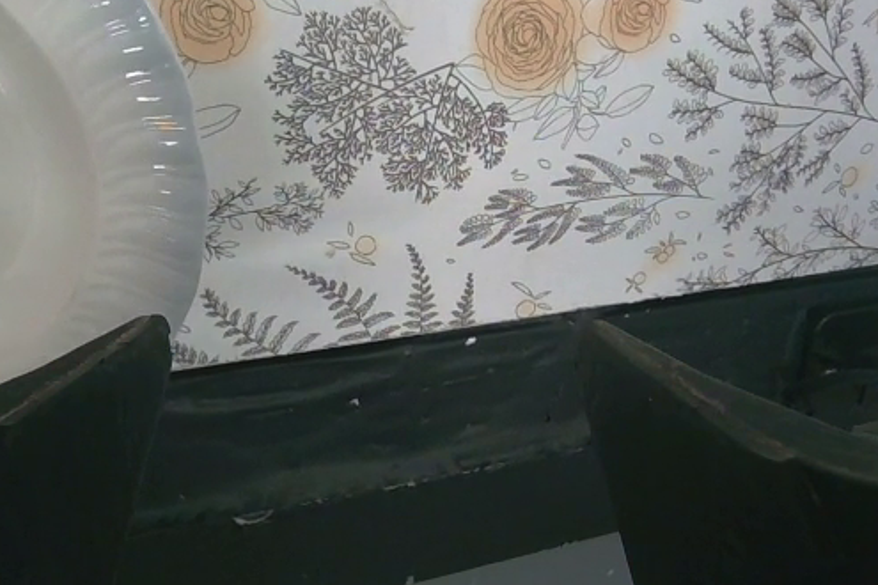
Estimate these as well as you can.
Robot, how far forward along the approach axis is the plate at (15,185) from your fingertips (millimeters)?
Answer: Approx. 57 mm.
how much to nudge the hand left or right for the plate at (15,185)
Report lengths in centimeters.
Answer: Left: 10.1 cm.
